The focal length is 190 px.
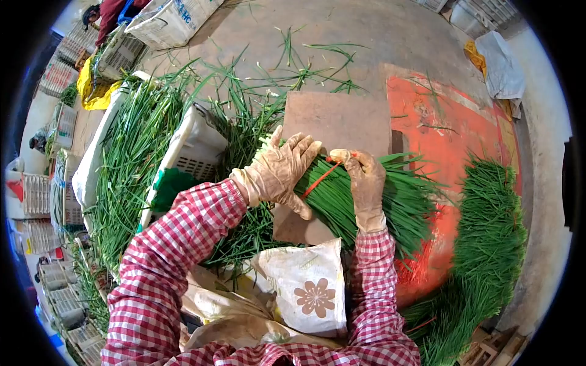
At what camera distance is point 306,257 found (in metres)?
0.29

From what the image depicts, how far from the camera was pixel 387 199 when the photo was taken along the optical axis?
347mm

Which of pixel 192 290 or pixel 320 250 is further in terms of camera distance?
pixel 192 290

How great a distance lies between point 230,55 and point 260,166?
2.705 feet

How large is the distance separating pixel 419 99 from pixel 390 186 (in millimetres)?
635

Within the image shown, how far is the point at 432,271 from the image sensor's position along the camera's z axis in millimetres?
597

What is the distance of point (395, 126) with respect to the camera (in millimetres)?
664

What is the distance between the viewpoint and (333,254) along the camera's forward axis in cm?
28.3

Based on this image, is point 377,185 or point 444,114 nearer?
point 377,185

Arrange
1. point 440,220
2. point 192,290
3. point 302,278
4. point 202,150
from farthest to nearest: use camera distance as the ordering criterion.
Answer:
point 440,220, point 202,150, point 192,290, point 302,278

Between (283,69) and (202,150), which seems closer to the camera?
(202,150)

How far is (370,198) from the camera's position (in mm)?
275

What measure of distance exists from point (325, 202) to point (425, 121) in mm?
695

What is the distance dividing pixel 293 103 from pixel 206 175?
0.39 meters

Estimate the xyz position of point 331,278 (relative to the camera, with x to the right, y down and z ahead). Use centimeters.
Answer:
(6.1, 14.0, 25.0)

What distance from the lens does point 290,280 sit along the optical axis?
0.855ft

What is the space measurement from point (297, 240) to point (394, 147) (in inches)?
16.34

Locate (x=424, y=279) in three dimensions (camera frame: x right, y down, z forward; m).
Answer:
(0.583, 0.418, 0.589)

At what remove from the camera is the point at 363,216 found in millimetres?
291

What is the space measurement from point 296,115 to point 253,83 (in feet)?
1.50

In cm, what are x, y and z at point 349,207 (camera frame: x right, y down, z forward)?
(10.8, 4.2, 33.6)

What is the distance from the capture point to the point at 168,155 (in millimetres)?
366

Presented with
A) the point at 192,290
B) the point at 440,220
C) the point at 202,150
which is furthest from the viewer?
the point at 440,220
